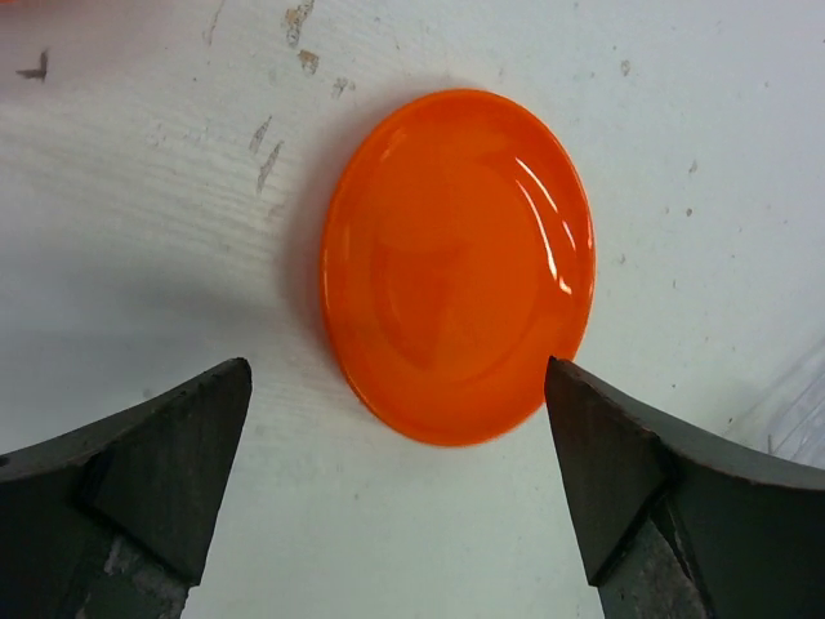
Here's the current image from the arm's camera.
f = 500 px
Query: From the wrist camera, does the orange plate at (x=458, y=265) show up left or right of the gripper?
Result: I'm going with right.
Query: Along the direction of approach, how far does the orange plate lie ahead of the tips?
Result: 88 mm along the approach axis.
